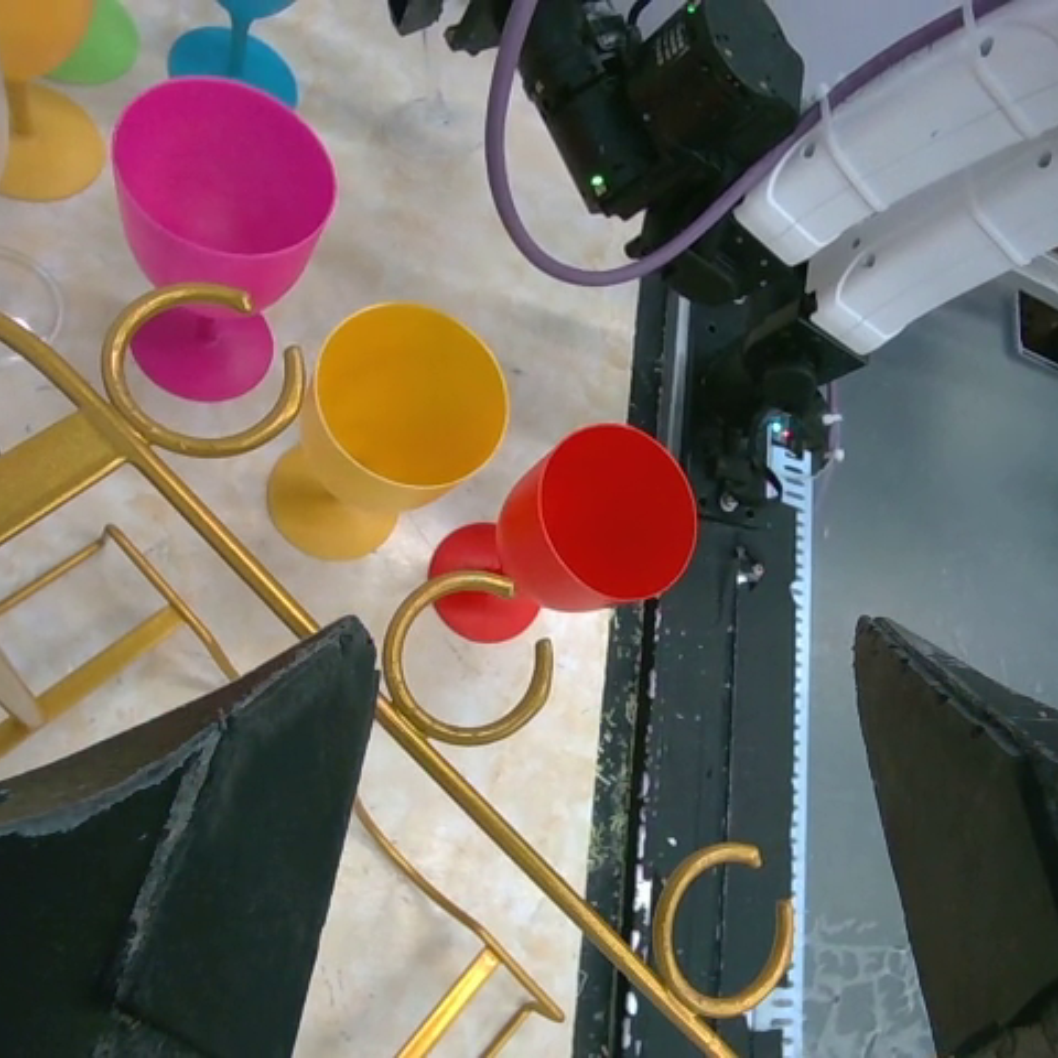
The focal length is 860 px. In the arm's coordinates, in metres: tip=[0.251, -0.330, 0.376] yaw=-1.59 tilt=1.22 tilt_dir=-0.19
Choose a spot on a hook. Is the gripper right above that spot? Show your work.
Hook: at (446, 585)
Spot straight below the gripper: (552, 669)
Offset right in the picture ≈ -0.024 m
Offset up in the picture ≈ 0.015 m
Picture right, in the arm's axes = (cos(yaw), sin(yaw)) = (cos(-1.59), sin(-1.59)) = (-0.019, -1.000)
Picture up, in the arm's axes = (-sin(yaw), cos(yaw)) = (1.000, -0.019)
Move = offset right × picture right + offset up × picture up = -0.024 × (-0.019, -1.000) + 0.015 × (1.000, -0.019) = (0.015, 0.024) m
Target = tip + move = (0.251, -0.330) + (0.015, 0.024) = (0.266, -0.306) m
Distance to move = √(0.015² + 0.024²) = 0.028 m
Lined up (within 0.02 m)? 0.028 ≥ 0.02, so no
